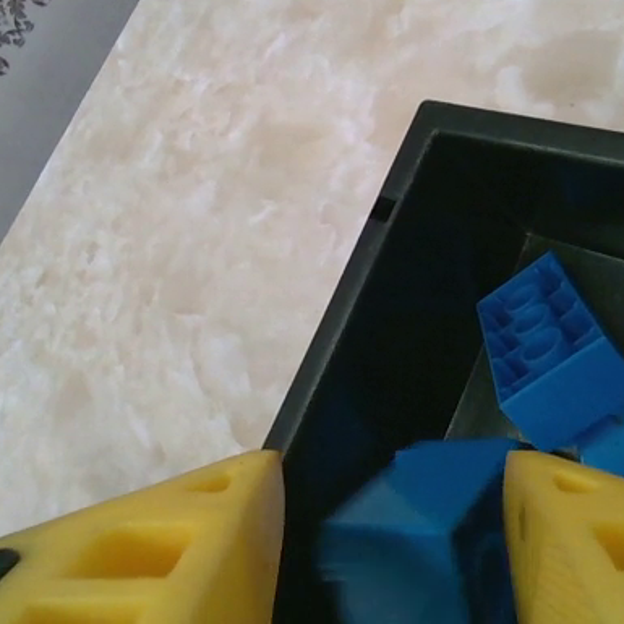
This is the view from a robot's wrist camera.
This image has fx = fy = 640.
<question>To centre the blue lego at column 563, row 376, which direction would be counterproductive to pan, left or right?</question>
<answer>left</answer>
<question>To get the blue lego at column 563, row 376 out of the picture by the longest sideways route, do I slide it left or right?</question>
<answer>left</answer>
